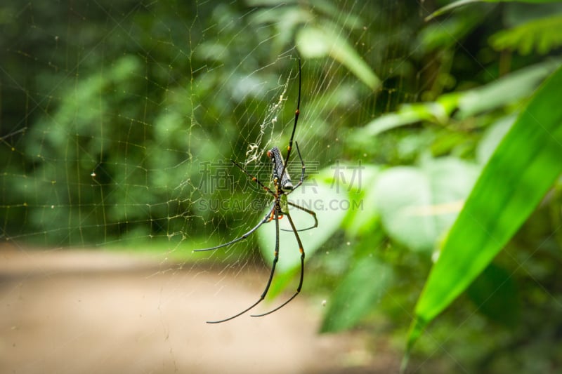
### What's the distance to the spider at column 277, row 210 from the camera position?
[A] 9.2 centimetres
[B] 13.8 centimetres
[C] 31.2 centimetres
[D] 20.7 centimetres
[C]

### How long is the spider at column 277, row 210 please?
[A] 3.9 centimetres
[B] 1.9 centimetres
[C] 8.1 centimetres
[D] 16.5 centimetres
[D]

